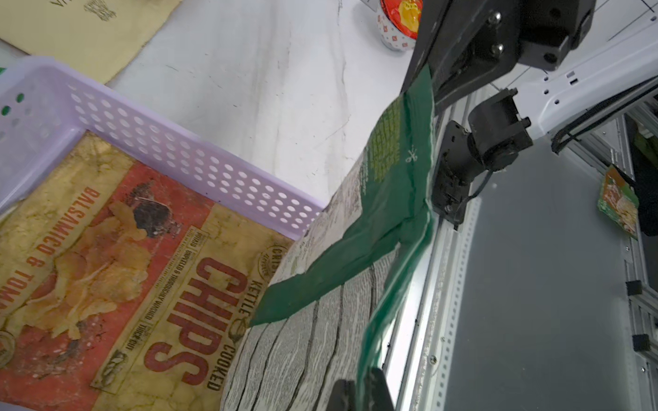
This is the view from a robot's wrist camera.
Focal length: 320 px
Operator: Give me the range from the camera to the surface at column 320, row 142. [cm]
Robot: 45.9 cm
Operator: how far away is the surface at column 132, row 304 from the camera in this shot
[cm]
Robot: 29.2 cm
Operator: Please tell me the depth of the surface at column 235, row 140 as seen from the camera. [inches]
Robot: 16.0 in
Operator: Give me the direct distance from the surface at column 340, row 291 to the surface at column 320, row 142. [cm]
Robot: 35.5 cm
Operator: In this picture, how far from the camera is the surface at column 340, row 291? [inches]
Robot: 4.9 in
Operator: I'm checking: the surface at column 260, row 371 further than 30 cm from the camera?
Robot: No
